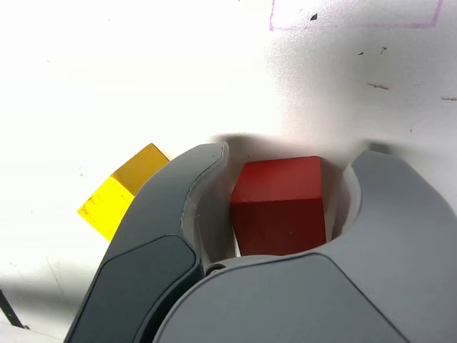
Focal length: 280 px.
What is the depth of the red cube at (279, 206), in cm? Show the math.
Real size ~ 3.8 cm
Endpoints: (230, 209), (323, 204)
Size in pixels = sqrt((323 - 230)**2 + (209 - 204)**2) = 93 px
Depth = focal length * real size / size in pixels = 280 * 3.8 / 93 = 11.4 cm
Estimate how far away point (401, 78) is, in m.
0.118
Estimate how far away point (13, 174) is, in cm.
21.1
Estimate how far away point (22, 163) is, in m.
0.203
